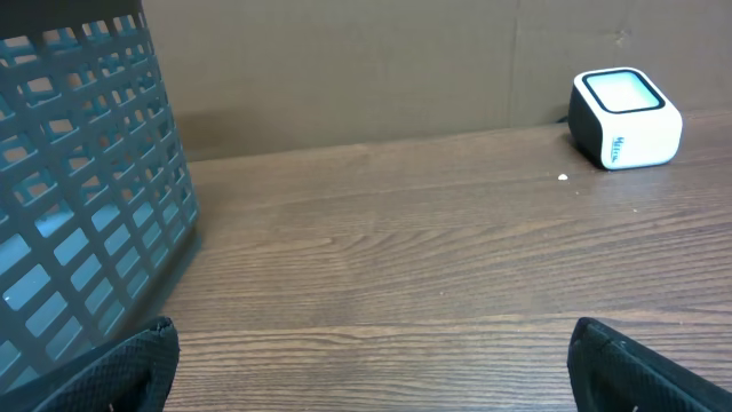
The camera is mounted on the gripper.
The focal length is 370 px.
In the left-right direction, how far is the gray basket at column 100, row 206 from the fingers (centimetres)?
19.3 left
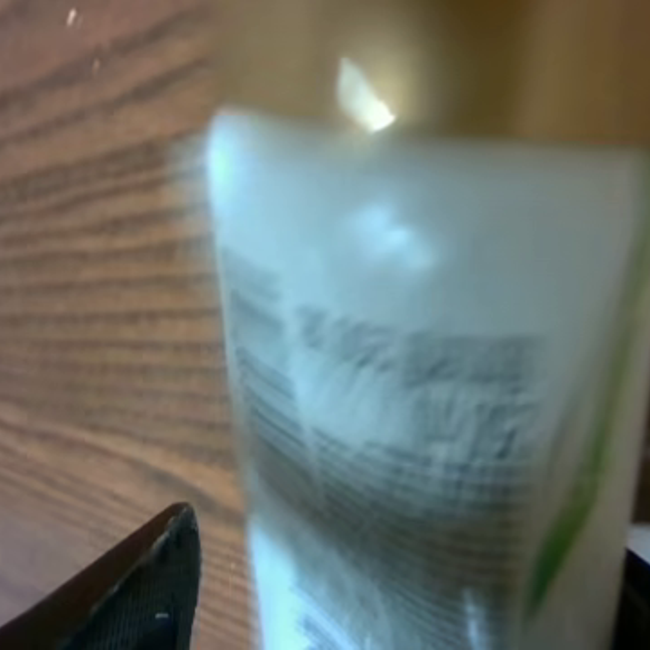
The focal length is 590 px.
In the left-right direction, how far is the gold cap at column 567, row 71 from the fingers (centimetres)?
2.5 right
